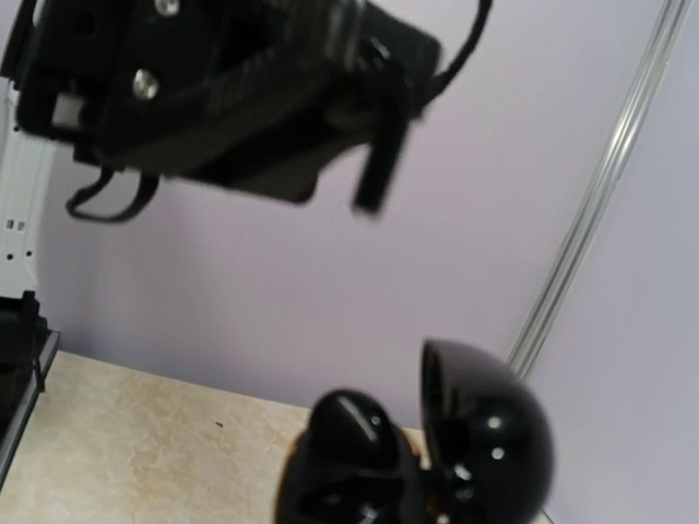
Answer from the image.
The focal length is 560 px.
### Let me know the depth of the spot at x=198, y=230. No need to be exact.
It's roughly 74 cm from the lens.

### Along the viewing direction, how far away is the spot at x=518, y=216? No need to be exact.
The spot at x=518, y=216 sits about 87 cm away.

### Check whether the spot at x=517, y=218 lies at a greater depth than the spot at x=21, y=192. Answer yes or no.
Yes.

